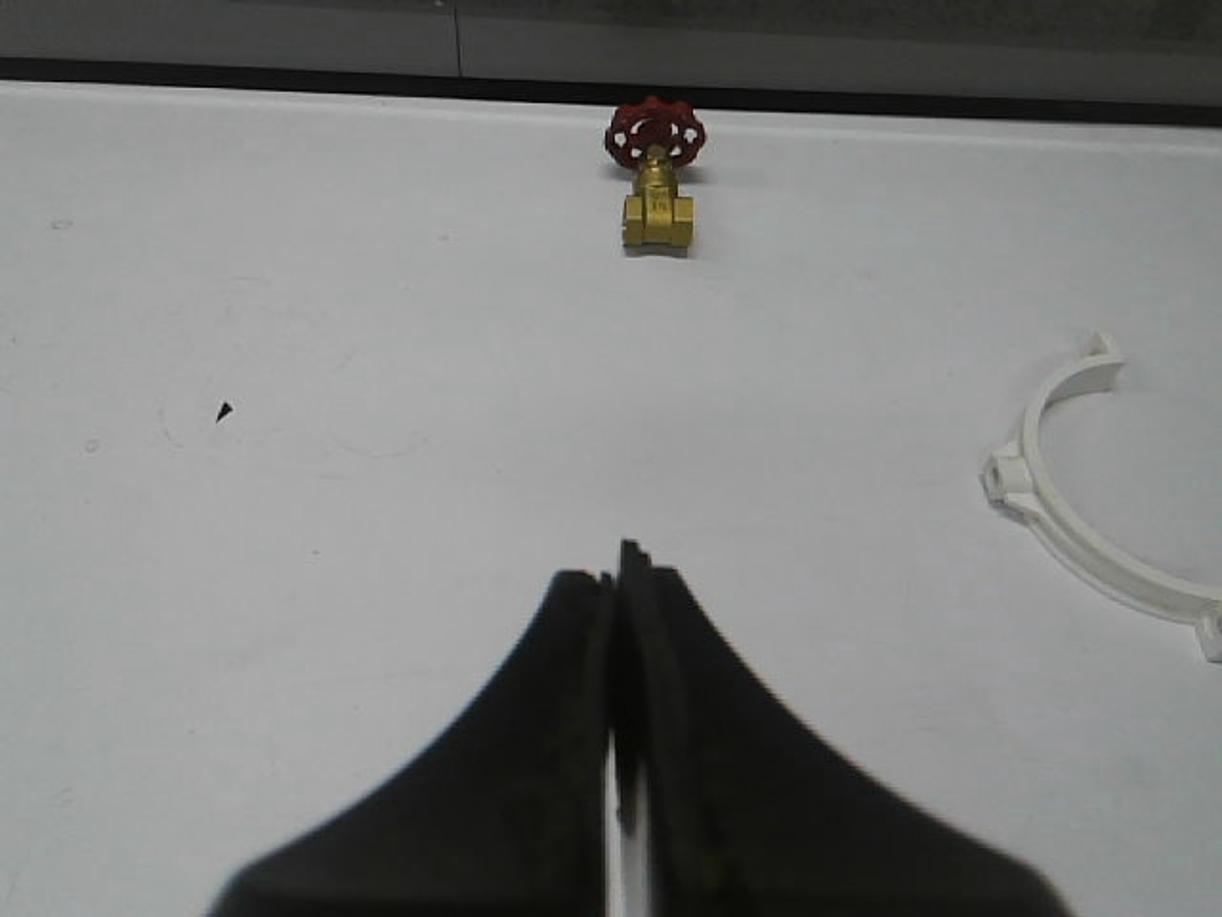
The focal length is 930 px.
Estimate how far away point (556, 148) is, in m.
0.521
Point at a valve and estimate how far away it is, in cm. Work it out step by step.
Position in the image: (655, 134)
Edges: (652, 244), (656, 101)
Span in pixels = √((656 − 652)² + (244 − 101)²) = 143 px
Physical span ≈ 7.2 cm
Depth = focal length × physical span / span in pixels = 930 × 7.2 / 143 = 46.8 cm
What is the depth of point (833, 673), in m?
0.342
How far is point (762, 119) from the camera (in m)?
0.549
